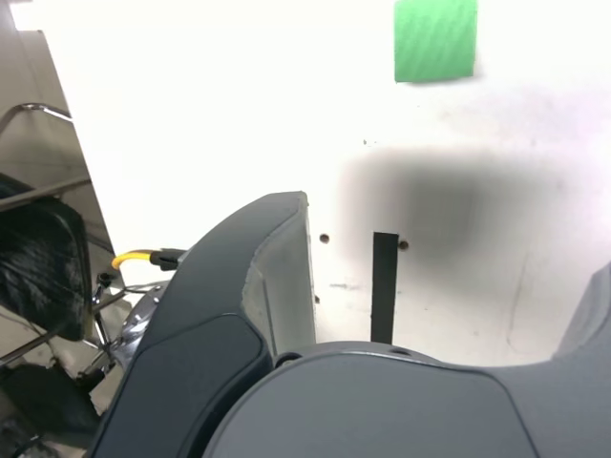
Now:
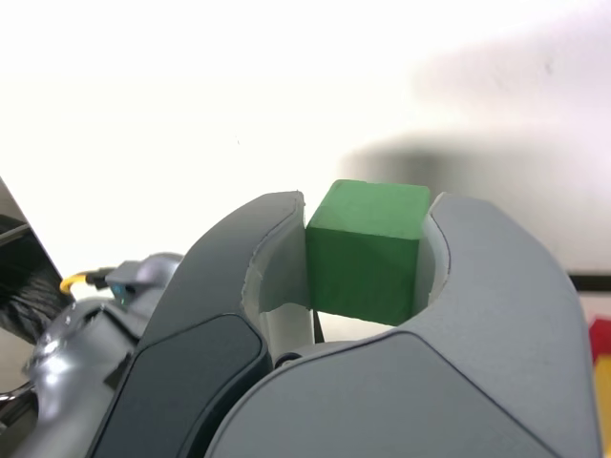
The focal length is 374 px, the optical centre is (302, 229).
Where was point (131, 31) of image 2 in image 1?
[282, 15]
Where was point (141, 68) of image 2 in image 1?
[281, 53]
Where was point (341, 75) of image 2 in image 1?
[496, 93]
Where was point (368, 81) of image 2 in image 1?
[523, 103]
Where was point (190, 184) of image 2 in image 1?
[297, 176]
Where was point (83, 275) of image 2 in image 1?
[145, 253]
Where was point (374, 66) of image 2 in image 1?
[533, 89]
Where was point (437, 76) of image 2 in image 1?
[596, 108]
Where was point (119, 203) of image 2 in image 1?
[209, 185]
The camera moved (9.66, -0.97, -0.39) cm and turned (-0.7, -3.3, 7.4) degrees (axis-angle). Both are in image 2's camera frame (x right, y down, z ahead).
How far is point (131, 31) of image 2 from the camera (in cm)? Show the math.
Match in image 1: (282, 15)
Lens distortion: small
With the camera's turn undone = (282, 15) rotated by (0.7, 3.3, -7.4) degrees = (276, 13)
Disparity in x = 276 − 131 = 145 px
Pixels from centre = 276 − 302 = -26 px
Depth = (focal length × move right − pixels from centre × move ahead) / disparity = (374 × 9.66 − (-26) × (-0.39)) / 145 = (3612.84 − 10.14) / 145 = 3602.7 / 145 = 24.8 cm
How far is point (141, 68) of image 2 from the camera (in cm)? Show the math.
Match in image 1: (281, 53)
Lens distortion: small
With the camera's turn undone = (281, 53) rotated by (0.7, 3.3, -7.4) degrees = (280, 51)
Disparity in x = 280 − 141 = 139 px
Pixels from centre = 280 − 302 = -22 px
Depth = (focal length × move right − pixels from centre × move ahead) / disparity = (374 × 9.66 − (-22) × (-0.39)) / 139 = (3612.84 − 8.58) / 139 = 3604.26 / 139 = 25.9 cm
